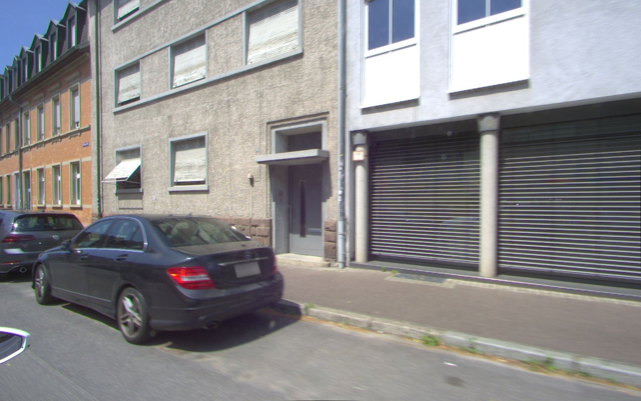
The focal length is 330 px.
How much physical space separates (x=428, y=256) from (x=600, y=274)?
2645 millimetres

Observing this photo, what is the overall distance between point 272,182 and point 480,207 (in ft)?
15.7

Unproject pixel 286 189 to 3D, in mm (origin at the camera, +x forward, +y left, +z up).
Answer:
(8480, 891, 425)

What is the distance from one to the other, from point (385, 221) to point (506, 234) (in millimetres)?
2309

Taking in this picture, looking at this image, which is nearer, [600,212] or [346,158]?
[600,212]

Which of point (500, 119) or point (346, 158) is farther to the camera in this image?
point (346, 158)

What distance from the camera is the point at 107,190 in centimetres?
1323

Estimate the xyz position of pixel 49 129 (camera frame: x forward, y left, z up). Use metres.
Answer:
(17.15, 14.19, 3.86)

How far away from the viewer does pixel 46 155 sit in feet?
57.2

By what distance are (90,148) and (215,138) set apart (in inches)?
327

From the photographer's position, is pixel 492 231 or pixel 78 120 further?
pixel 78 120

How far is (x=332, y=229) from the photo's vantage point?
721 centimetres

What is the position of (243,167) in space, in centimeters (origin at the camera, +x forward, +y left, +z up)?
(885, 210, 100)

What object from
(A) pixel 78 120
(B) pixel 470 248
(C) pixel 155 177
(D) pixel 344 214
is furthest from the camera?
(A) pixel 78 120

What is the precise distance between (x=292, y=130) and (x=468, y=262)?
16.1 feet

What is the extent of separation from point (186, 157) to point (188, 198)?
1.28 m

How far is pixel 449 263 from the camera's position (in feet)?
21.2

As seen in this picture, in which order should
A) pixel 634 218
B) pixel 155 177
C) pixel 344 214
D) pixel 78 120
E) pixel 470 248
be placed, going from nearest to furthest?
pixel 634 218, pixel 470 248, pixel 344 214, pixel 155 177, pixel 78 120

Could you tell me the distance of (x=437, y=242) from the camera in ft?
20.9

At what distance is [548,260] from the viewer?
17.7ft

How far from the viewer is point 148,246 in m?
3.69

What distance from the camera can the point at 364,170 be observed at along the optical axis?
22.8 ft

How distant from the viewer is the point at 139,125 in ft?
38.8
